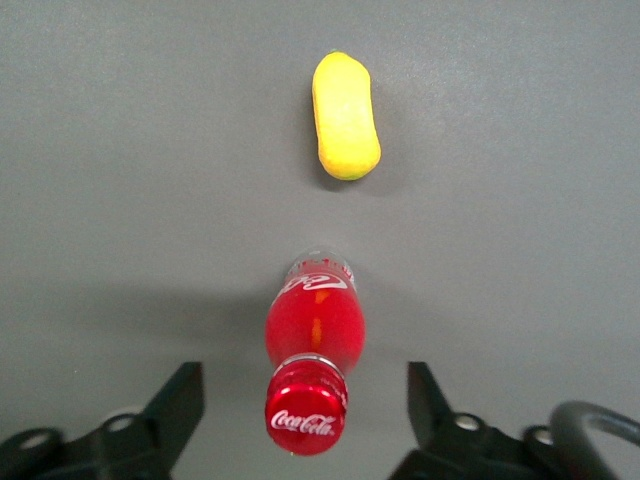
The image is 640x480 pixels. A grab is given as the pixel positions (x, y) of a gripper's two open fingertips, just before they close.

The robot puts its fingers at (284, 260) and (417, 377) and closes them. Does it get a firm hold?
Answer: No

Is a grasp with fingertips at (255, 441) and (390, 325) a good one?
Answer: Yes

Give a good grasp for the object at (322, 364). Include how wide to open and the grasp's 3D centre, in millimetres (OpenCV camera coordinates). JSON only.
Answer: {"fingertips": [[244, 370], [373, 374]], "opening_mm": 49, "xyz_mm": [-6, 50, 147]}

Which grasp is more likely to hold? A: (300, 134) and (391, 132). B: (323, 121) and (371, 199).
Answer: A

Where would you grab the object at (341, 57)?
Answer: [[300, 123], [383, 116]]

